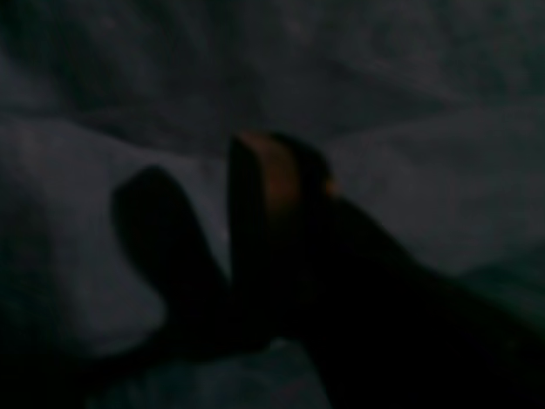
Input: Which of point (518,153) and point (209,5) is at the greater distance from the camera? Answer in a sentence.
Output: Point (518,153) is the farther one.
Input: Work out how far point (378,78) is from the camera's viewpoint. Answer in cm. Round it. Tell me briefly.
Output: 19 cm from the camera.
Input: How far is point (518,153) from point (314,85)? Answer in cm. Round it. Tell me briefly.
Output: 9 cm
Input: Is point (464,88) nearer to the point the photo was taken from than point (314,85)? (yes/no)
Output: No.
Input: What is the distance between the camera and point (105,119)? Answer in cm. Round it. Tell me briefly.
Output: Looks like 15 cm.
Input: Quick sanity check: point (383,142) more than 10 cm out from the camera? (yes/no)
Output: Yes.
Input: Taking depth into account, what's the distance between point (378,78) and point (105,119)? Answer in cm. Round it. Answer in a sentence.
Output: I'd say 10 cm.
